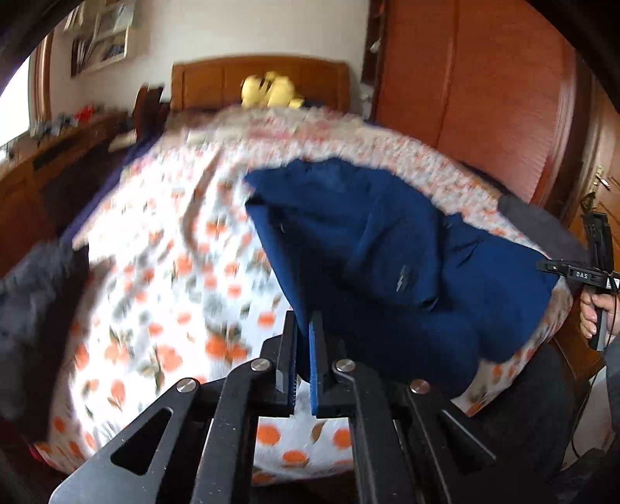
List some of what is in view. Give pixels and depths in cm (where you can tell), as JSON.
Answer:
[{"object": "bed", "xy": [162, 310], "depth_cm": 25.3}, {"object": "dark garment", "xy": [33, 294]}, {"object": "wooden headboard", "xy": [216, 84], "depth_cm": 137.5}, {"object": "yellow plush toy", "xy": [271, 91], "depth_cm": 137.2}, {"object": "dark blue jacket", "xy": [368, 240], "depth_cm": 34.2}, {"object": "wooden wardrobe", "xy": [485, 89]}]

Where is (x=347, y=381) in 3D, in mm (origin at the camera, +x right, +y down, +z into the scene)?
(12, 40, 67)

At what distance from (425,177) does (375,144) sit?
353 mm

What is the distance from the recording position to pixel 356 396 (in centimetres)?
6.0

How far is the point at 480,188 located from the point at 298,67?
5.353 feet

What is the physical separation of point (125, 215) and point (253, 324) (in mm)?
426

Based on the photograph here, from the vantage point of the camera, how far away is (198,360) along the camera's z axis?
0.203 metres

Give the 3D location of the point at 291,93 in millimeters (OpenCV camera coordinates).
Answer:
(-119, -1119, 1420)

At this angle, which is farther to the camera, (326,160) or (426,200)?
(326,160)

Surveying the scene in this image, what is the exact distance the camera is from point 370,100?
179.4 centimetres

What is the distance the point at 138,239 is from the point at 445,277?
0.529m

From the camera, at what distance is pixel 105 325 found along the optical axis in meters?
0.210

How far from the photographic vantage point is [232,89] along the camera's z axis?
1.430m

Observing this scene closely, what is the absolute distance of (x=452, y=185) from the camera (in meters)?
0.698

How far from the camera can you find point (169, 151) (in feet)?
2.611

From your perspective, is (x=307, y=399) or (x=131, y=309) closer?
(x=307, y=399)

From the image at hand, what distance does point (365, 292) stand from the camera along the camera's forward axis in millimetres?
285

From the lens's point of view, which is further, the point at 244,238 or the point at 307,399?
the point at 244,238
